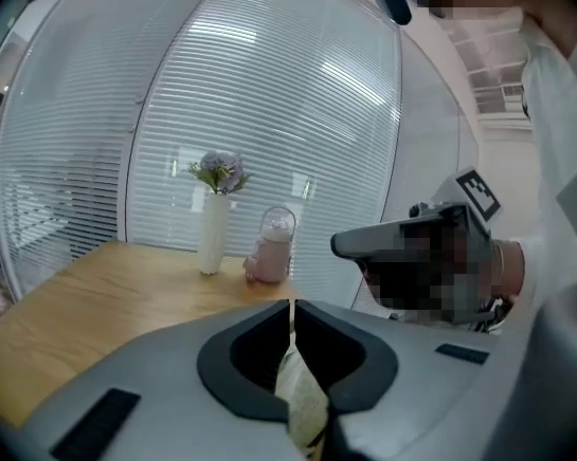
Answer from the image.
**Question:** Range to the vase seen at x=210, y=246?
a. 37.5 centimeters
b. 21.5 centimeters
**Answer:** a.

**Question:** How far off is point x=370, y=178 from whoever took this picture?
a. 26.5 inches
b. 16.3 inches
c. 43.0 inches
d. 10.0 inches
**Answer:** a.

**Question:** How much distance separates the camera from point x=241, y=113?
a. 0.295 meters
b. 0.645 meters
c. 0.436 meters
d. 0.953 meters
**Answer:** c.

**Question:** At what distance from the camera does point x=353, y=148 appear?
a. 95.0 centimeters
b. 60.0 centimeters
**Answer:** b.

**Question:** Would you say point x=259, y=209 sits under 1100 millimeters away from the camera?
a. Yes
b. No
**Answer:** a.

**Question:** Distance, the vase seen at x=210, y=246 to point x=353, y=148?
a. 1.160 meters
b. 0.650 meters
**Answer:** b.

